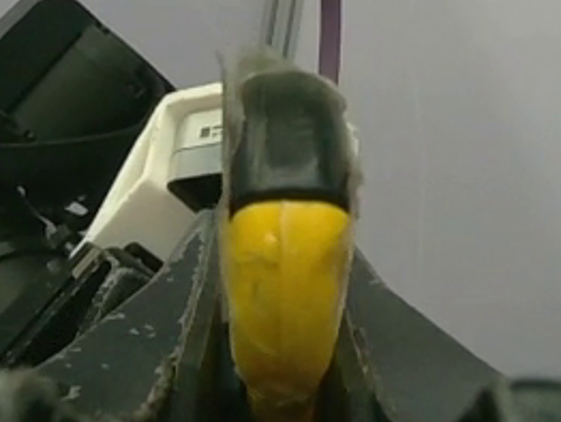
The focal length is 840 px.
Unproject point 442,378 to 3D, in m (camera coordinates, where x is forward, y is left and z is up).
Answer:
(0.078, -0.015, -0.015)

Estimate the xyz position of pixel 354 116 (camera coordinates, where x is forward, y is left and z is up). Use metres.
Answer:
(0.914, -0.081, 0.104)

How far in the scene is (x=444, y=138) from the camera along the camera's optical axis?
2.771ft

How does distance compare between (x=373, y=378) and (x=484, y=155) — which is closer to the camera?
(x=373, y=378)

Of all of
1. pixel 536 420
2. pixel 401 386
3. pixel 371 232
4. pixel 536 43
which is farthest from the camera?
pixel 371 232

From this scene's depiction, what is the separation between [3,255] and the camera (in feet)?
0.83

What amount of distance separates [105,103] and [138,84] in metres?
0.01

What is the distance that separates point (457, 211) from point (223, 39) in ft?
1.03

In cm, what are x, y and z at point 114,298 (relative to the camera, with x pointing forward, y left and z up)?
(20.0, 3.9, -2.0)

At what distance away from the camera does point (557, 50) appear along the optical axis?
0.76 m

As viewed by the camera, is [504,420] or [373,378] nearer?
[504,420]

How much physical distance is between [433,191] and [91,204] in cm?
60.6

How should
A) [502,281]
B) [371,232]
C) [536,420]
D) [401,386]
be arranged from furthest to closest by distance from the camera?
[371,232] → [502,281] → [401,386] → [536,420]

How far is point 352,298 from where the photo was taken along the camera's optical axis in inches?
4.01

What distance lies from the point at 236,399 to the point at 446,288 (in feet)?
2.58

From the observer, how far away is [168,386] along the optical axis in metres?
0.08

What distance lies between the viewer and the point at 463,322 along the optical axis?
0.85 meters

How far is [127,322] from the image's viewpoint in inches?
3.79

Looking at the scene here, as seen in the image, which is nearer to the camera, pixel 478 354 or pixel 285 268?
pixel 285 268

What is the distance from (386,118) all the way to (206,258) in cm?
78.4

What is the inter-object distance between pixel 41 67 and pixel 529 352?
2.122 feet

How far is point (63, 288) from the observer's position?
209 millimetres

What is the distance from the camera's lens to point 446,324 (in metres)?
0.87
